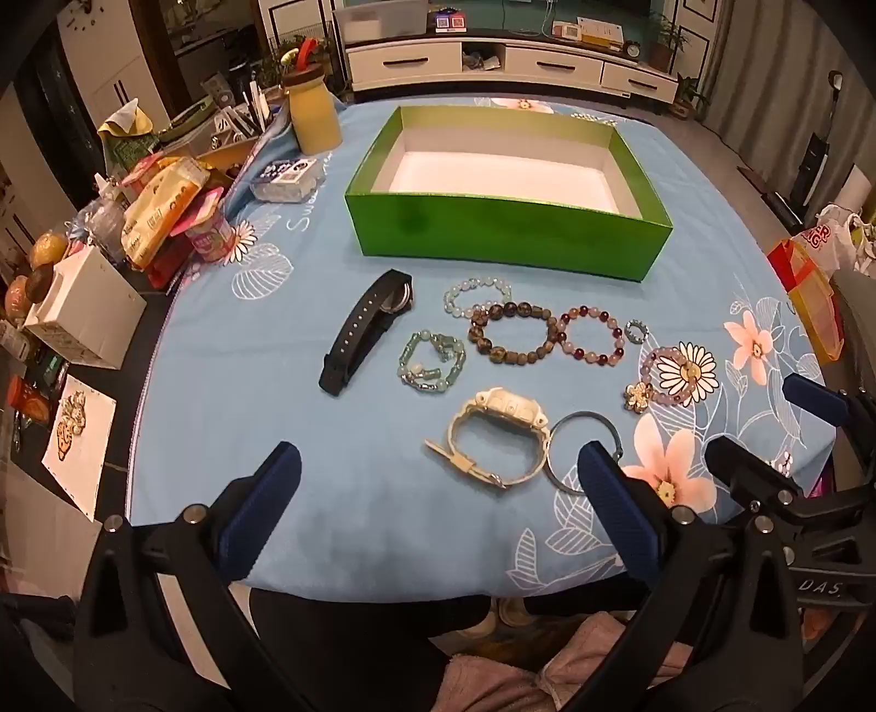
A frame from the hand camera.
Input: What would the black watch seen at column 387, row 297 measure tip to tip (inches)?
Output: 4.3 in.
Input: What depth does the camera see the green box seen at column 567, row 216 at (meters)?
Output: 0.232 m.
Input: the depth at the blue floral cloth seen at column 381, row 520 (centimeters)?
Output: 19.7 cm.
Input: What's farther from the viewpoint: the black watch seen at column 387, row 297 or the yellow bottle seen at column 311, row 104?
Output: The yellow bottle.
